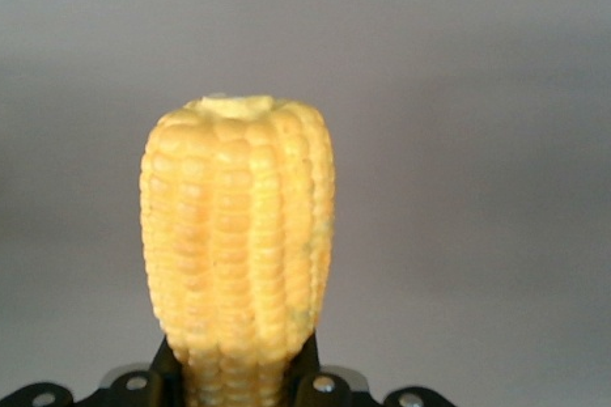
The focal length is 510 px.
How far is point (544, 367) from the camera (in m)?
0.417
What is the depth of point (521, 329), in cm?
40.8
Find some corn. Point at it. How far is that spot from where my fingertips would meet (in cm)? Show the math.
Where the fingertips would meet: pixel (246, 346), depth ~ 16.4 cm
Corn: pixel (237, 179), depth ~ 11.5 cm
Ahead = object depth - fingertip depth = 11.5 - 16.4 = -4.9 cm
Right of the fingertips ~ 0.1 cm
Down from the fingertips ~ -5.6 cm
Straight-line distance = sqrt(ahead**2 + right**2 + down**2) = sqrt((-4.9)**2 + 0.1**2 + (-5.6)**2) = 7.4 cm
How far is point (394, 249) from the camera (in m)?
0.396
